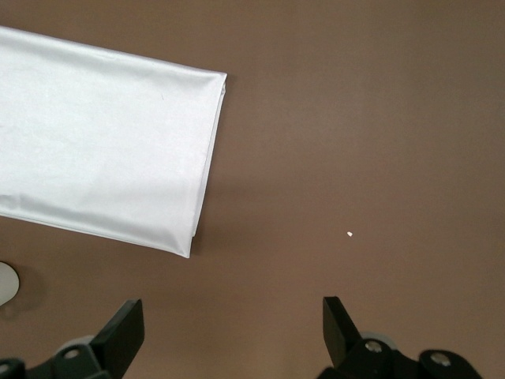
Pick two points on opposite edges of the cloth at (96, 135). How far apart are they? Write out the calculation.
Actual span ~ 34.8 cm
Edges: (77, 230), (114, 51)
Span in pixels = sqrt((114 - 77)**2 + (230 - 51)**2) = 183 px
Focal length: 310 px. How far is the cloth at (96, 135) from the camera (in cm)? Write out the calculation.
Depth = focal length * actual span / span in pixels = 310 * 34.8 / 183 = 59.0 cm
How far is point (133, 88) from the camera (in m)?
0.56
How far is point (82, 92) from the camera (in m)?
0.56
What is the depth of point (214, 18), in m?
0.55
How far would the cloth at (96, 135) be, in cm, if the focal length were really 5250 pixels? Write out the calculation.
Depth = focal length * actual span / span in pixels = 5250 * 34.8 / 183 = 998.4 cm
